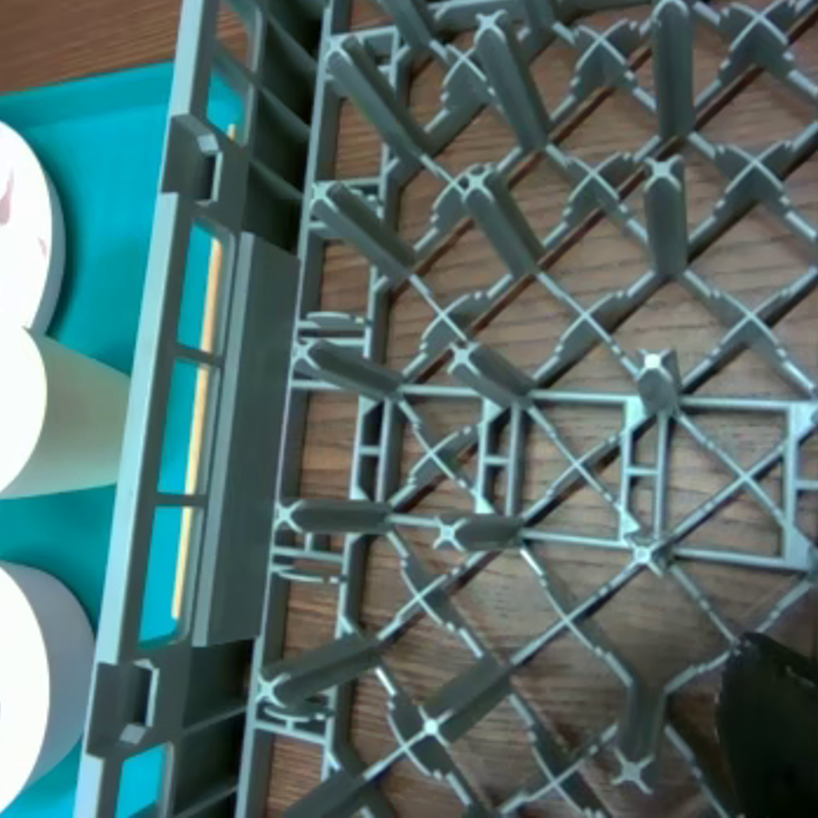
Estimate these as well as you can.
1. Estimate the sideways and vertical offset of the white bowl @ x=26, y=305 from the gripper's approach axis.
180 millimeters left; 58 millimeters down.
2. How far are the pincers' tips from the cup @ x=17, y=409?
245 millimeters.
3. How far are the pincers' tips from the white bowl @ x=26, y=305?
376 millimeters.
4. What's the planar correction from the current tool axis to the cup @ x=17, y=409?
133 millimeters left; 59 millimeters down.
